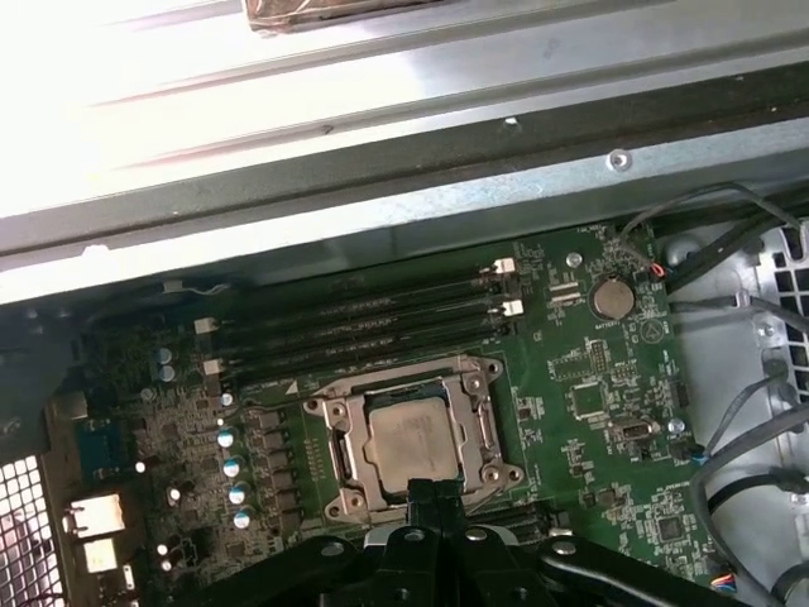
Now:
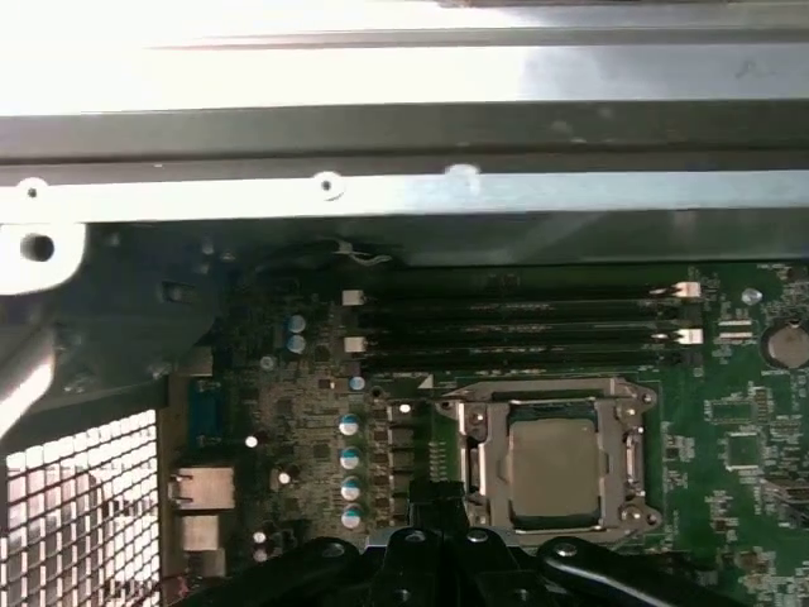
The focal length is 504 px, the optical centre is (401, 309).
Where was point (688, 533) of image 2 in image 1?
[549, 481]
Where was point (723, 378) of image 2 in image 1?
[561, 338]
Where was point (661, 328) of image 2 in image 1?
[495, 302]
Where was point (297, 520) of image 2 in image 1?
[199, 528]
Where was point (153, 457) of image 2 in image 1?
[39, 497]
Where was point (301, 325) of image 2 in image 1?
[168, 356]
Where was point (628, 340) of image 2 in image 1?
[468, 318]
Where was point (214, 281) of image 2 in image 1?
[53, 338]
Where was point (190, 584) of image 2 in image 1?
[107, 601]
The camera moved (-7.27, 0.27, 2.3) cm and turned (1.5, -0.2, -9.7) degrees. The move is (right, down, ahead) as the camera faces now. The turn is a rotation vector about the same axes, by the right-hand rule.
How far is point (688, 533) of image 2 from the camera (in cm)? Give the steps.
In image 1: (549, 481)
Lens distortion: small
Without the rotation = (549, 481) rotated by (-1.5, 0.2, 9.7) degrees = (520, 519)
Disparity in x = 520 − 688 = -168 px
Pixels from centre = 520 − 401 = 119 px
Depth = (focal length × move right − pixels from centre × move ahead) ÷ disparity = (504 × (-7.27) − 119 × 2.3) ÷ (-168) = (-3664.08 − 273.7) ÷ (-168) = -3937.78 ÷ (-168) = 23.4 cm
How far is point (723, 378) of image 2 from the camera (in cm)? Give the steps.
In image 1: (561, 338)
Lens distortion: small
Without the rotation = (561, 338) rotated by (-1.5, 0.2, 9.7) degrees = (555, 378)
Disparity in x = 555 − 723 = -168 px
Pixels from centre = 555 − 401 = 154 px
Depth = (focal length × move right − pixels from centre × move ahead) ÷ disparity = (504 × (-7.27) − 154 × 2.3) ÷ (-168) = (-3664.08 − 354.2) ÷ (-168) = -4018.28 ÷ (-168) = 23.9 cm
